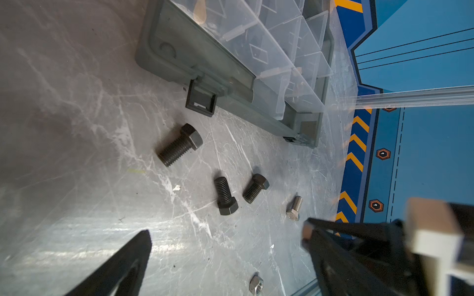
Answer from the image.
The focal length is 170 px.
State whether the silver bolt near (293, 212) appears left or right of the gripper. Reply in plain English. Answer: The side of the gripper that the silver bolt near (293, 212) is on is the right.
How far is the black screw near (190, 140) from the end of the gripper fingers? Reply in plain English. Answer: The black screw near (190, 140) is located 4 inches from the end effector's fingertips.
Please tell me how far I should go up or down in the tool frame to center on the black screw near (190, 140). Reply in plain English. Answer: In the gripper frame, the vertical correction needed to align with the black screw near (190, 140) is 1 inch up.
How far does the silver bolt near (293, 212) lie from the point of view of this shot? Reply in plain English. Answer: The distance between the lens and the silver bolt near (293, 212) is 13 inches.
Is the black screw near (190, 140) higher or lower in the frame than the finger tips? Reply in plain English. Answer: In the frame, the black screw near (190, 140) appears higher than the finger tips.
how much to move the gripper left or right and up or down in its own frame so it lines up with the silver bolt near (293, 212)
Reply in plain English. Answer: The alignment correction needed for the silver bolt near (293, 212) in the gripper's frame is 5 inches to the right and 7 inches down.
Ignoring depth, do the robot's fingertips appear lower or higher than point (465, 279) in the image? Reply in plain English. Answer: In the image, the robot's fingertips appear higher than point (465, 279).
